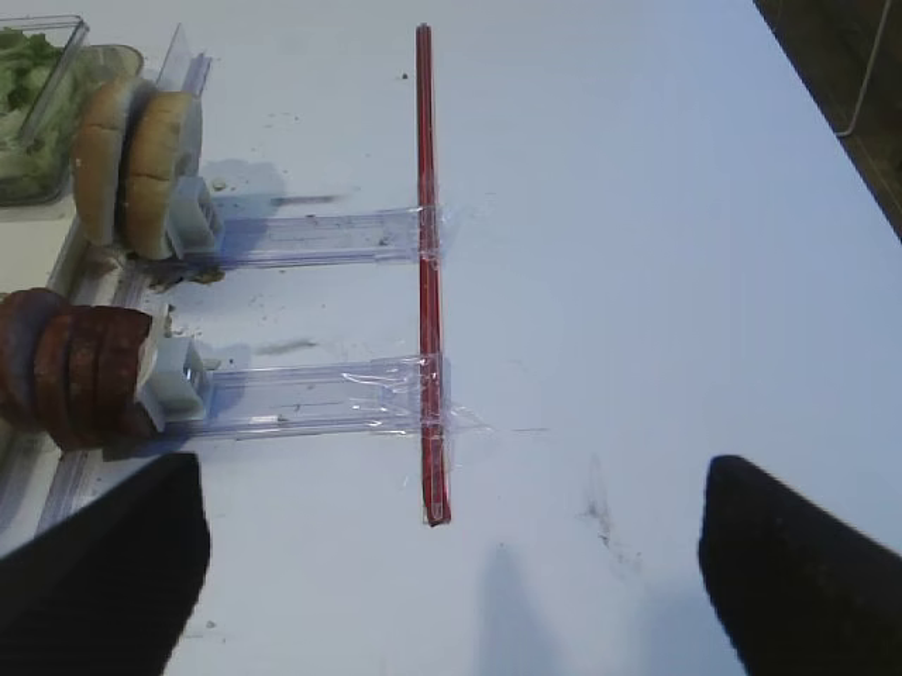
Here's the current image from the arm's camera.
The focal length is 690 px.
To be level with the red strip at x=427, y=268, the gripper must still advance 24.8 centimeters.
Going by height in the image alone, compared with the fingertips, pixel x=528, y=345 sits higher.
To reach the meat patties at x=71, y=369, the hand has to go left.
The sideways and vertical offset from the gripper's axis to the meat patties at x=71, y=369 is 14.3 centimeters to the left and 4.0 centimeters down.
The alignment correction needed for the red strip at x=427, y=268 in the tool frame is 1.3 centimeters to the left and 3.6 centimeters down.
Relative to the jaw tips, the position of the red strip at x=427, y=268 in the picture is higher.
